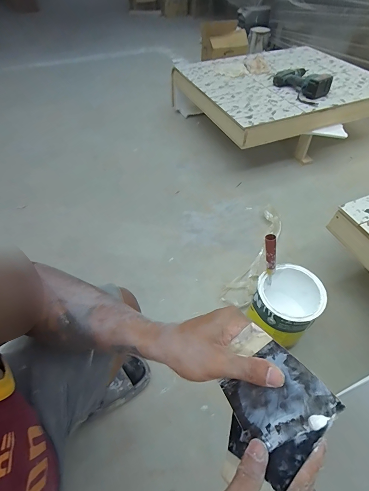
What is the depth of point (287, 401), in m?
0.264
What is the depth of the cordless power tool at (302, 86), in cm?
127.4
